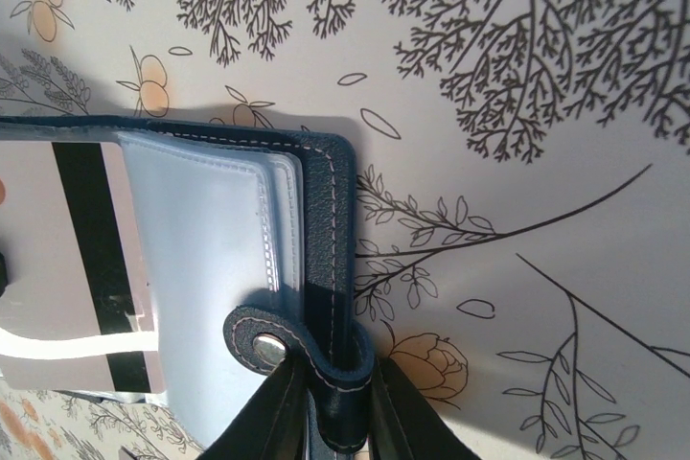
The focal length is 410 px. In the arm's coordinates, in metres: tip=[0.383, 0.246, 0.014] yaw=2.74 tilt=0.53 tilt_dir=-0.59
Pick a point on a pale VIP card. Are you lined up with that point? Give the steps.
Pale VIP card: pixel (34, 196)
Going straight down, the gripper lands at: (342, 380)
Error right in the image ≈ -0.085 m
Error up in the image ≈ 0.038 m
Image right, in the arm's axes = (cos(yaw), sin(yaw)) = (cos(2.74), sin(2.74)) = (-0.920, 0.391)
Image up, in the arm's axes = (-sin(yaw), cos(yaw)) = (-0.391, -0.920)
Move = error right · image right + error up · image up = -0.085 · (-0.920, 0.391) + 0.038 · (-0.391, -0.920) = (0.063, -0.068) m
Target = tip + move = (0.383, 0.246) + (0.063, -0.068) = (0.446, 0.178) m
Length of the move = √(0.063² + (-0.068)²) = 0.093 m
Lined up (within 0.02 m)? 0.093 ≥ 0.02, so no
